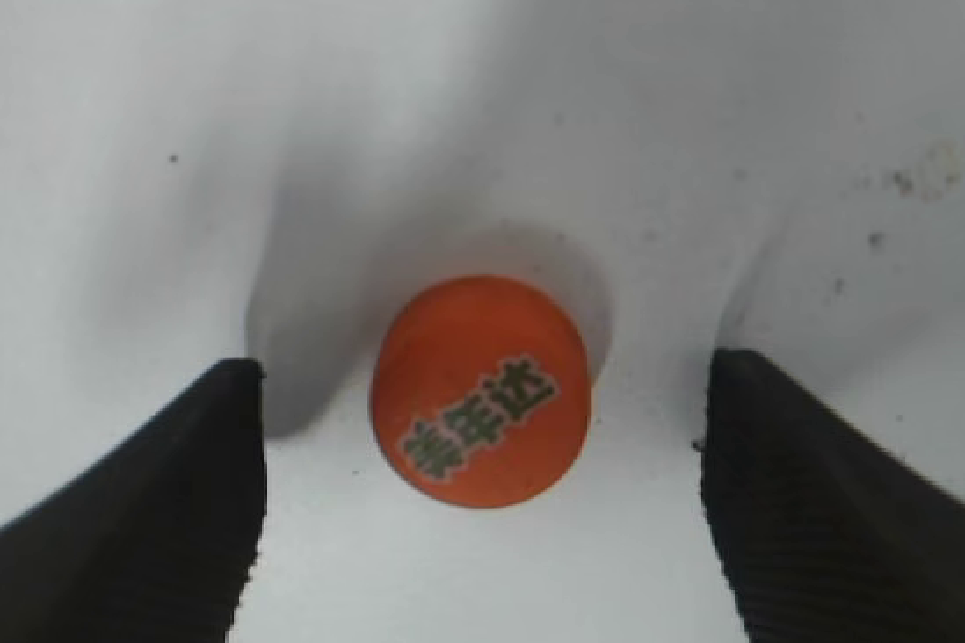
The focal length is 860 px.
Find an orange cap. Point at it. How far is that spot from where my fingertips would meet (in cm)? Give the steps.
Where the fingertips would meet: pixel (488, 423), depth: about 12.1 cm
Orange cap: pixel (482, 375), depth: about 10.4 cm
Ahead = object depth - fingertip depth = 10.4 - 12.1 = -1.7 cm
Right of the fingertips: about -0.1 cm
Down from the fingertips: about -0.9 cm
Distance = sqrt(ahead^2 + right^2 + down^2) = sqrt((-1.7)^2 + (-0.1)^2 + (-0.9)^2) = 1.9 cm
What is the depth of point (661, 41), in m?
0.105
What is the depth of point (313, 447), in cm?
12.8
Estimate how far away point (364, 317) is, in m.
0.120
